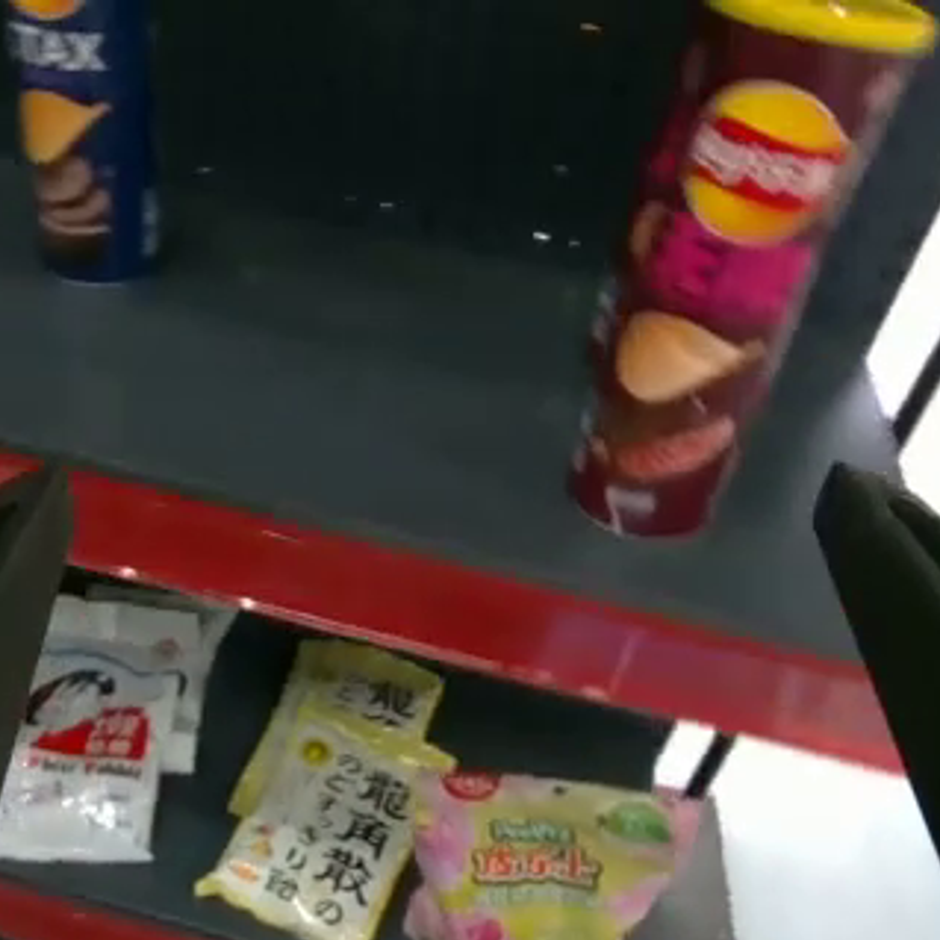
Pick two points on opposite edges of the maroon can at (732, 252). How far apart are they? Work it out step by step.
Real span ≈ 6.2 cm
Edge pixels: (637, 207), (805, 287)
Apparent span = √((805 − 637)² + (287 − 207)²) = 186 px
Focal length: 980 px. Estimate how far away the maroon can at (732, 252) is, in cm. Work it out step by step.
Depth = focal length × real span ÷ apparent span = 980 × 6.2 ÷ 186 = 32.7 cm
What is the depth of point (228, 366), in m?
0.478
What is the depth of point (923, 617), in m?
0.102
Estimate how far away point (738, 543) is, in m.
0.409
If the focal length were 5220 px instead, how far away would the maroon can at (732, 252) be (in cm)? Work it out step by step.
Depth = focal length × real span ÷ apparent span = 5220 × 6.2 ÷ 186 = 174.0 cm
